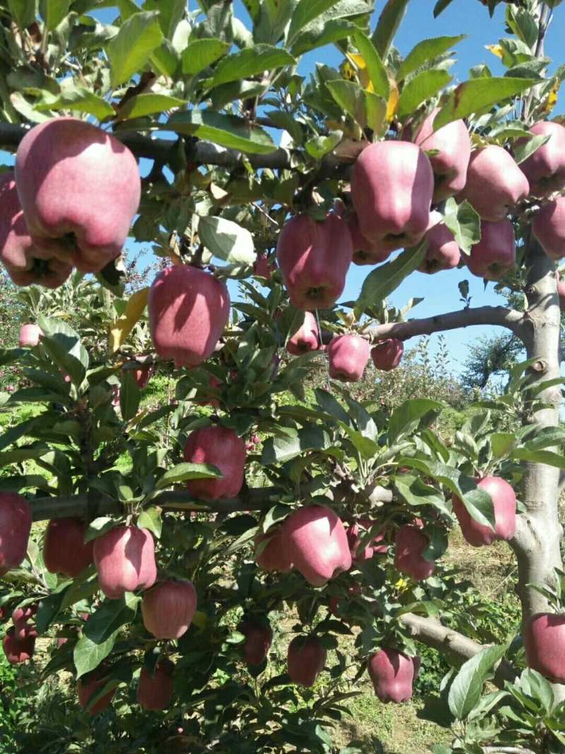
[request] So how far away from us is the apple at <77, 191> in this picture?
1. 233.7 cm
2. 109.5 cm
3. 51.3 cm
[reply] 3
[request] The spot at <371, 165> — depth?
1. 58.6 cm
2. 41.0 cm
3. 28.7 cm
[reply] 1
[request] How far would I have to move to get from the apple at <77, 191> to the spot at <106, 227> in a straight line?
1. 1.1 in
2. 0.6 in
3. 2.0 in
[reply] 1
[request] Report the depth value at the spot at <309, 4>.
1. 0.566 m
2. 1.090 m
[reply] 1
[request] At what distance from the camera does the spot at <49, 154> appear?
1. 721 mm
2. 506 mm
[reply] 2
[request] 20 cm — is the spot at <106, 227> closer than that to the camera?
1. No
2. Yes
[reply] 1
